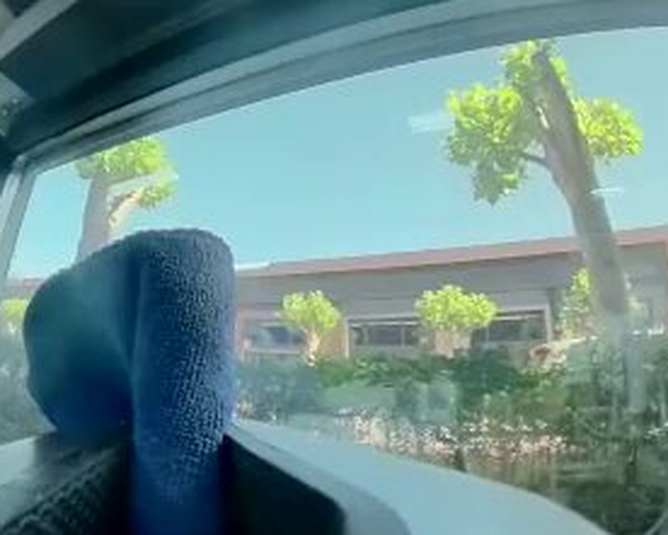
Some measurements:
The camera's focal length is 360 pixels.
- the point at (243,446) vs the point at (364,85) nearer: The point at (243,446)
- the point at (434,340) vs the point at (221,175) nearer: The point at (434,340)
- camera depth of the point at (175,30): 172 mm
